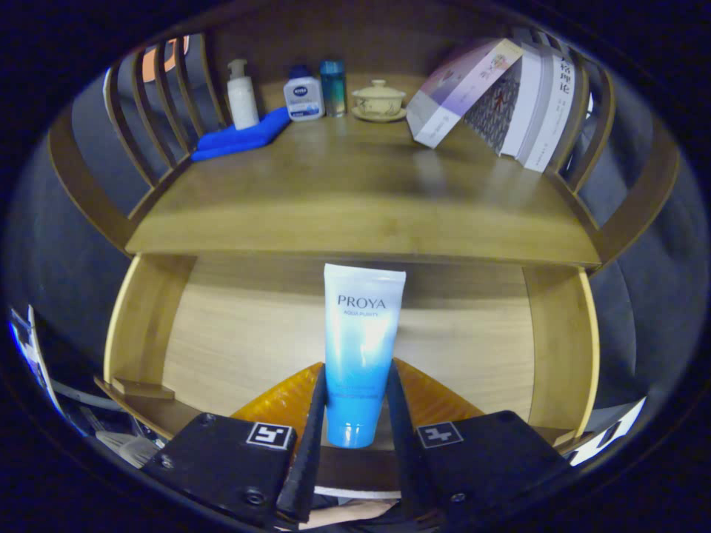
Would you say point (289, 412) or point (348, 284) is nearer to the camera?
point (289, 412)

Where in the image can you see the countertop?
[361,200]

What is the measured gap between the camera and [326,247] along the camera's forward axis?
0.447 feet

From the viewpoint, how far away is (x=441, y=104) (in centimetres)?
18.2

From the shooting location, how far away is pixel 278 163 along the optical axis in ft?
0.696

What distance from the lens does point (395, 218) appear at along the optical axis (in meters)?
0.152

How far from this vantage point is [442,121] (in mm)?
197

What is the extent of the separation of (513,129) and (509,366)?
32.3cm

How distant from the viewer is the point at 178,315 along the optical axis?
251 millimetres

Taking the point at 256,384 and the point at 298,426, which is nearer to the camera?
the point at 298,426

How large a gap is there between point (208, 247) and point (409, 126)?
310 mm

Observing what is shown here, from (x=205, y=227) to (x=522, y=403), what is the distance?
0.371m

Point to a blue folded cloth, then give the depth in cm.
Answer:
[241, 138], 25.9 cm

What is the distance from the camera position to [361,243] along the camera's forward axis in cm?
13.8

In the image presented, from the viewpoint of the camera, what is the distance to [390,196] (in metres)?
0.167

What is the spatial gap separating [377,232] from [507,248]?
0.296ft

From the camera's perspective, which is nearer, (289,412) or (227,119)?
(289,412)

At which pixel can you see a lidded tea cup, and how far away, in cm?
[378, 101], 24.7 cm

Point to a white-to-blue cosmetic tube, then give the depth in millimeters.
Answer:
[360,348], 114 millimeters

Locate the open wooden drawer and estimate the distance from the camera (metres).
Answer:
(236, 334), 0.242 metres

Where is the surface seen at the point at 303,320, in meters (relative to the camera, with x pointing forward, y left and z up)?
(0.251, 0.057, -0.067)

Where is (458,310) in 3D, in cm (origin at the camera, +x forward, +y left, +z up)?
(24.4, -11.4, -5.6)

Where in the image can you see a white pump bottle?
(243, 95)
